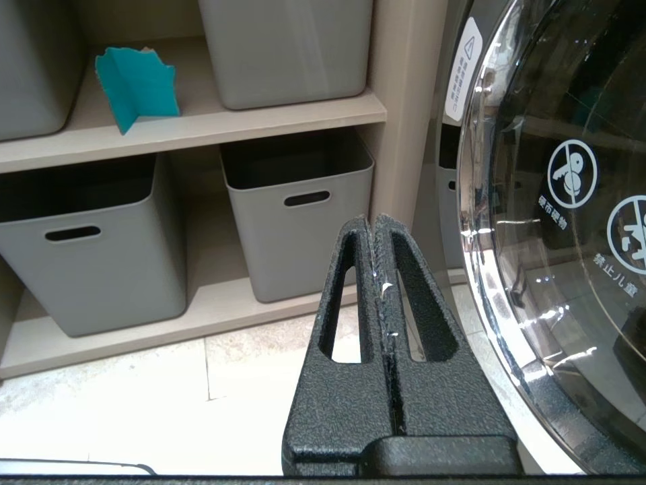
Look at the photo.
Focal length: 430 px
What depth does the camera see the spot at (371,110) at? I need it in inches. Return JSON.
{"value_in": 26.1}
If you measured from the camera, would the washer door @ (610,236) or the pale floor tiles @ (139,397) be closer? Return JSON.
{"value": "washer door"}
Tell me the depth offset from the spot at (523,231) to the spot at (238,423). I need it in inches. Return JSON.
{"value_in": 13.9}
farther from camera: the spot at (509,79) than the spot at (182,343)? Return JSON.
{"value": false}
